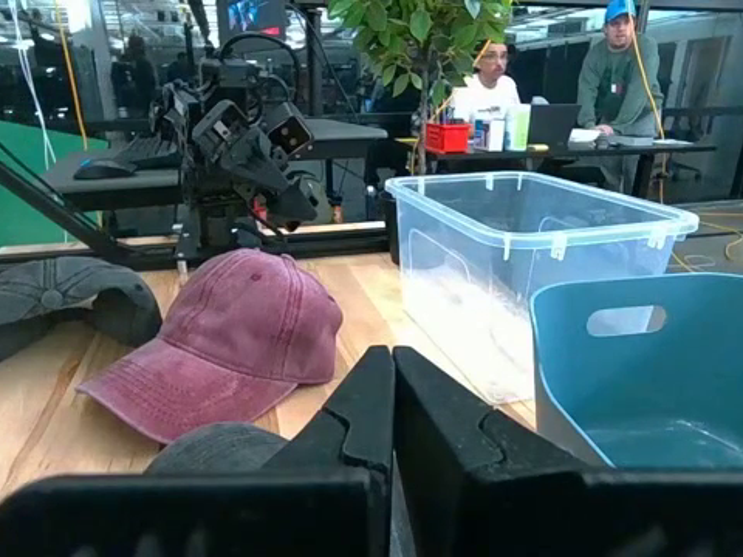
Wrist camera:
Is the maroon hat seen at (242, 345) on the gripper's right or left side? left
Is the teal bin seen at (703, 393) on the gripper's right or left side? right
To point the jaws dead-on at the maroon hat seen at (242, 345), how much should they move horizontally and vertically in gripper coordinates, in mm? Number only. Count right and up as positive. [-98, -139]
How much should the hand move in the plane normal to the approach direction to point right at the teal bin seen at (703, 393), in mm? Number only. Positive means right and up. [249, -151]
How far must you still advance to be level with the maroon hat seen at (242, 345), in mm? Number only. 266
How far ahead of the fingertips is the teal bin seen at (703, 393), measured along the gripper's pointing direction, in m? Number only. 0.215
